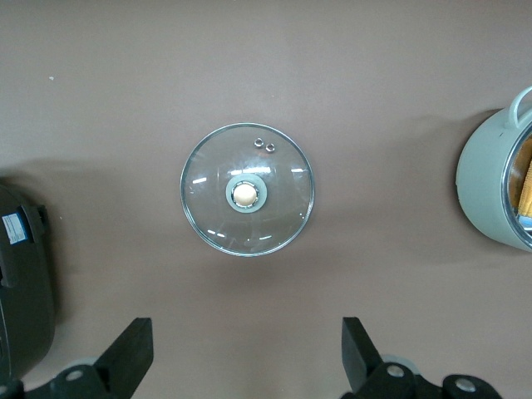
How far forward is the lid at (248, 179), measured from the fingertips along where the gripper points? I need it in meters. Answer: 0.400
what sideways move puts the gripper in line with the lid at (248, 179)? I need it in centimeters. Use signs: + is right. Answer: -2.6
